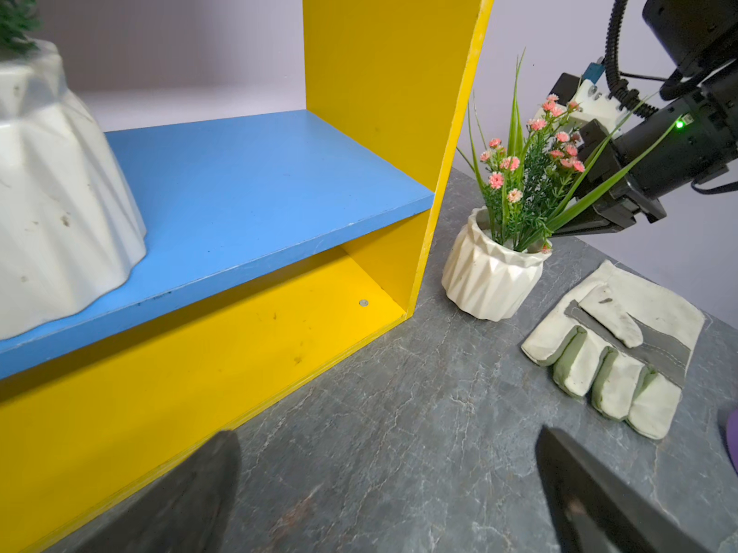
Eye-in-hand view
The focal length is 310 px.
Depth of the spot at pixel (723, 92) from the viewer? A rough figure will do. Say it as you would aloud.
Seventeen centimetres.
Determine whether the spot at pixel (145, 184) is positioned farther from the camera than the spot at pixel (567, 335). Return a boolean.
False
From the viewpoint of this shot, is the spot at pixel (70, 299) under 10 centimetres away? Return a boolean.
False
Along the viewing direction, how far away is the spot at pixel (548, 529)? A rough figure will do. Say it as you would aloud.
Twenty-two centimetres.
